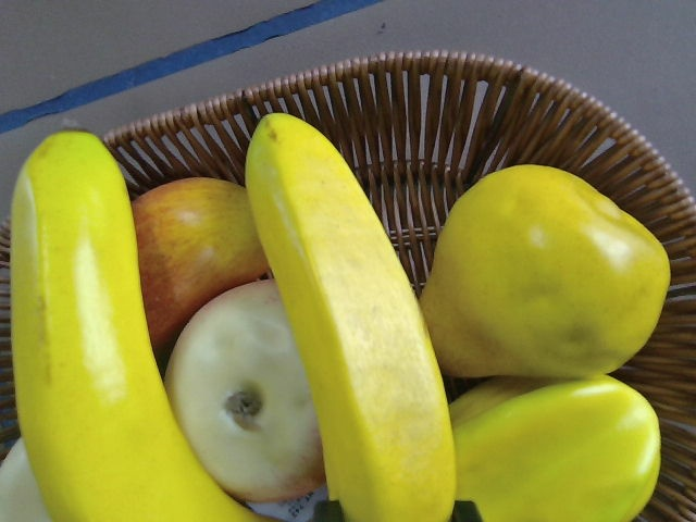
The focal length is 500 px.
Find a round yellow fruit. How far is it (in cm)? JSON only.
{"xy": [547, 283], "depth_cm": 14.9}
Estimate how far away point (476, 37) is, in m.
0.23
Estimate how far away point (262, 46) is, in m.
0.24
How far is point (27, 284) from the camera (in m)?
0.14
